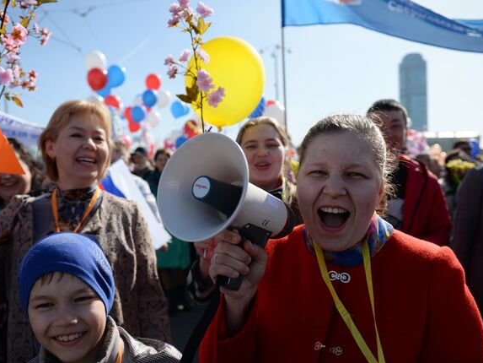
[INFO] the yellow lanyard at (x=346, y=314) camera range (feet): 3.4
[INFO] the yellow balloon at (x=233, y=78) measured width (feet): 1.0
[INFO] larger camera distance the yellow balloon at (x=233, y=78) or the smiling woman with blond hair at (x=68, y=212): yellow balloon
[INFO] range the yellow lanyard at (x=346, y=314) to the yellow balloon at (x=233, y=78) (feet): 3.6
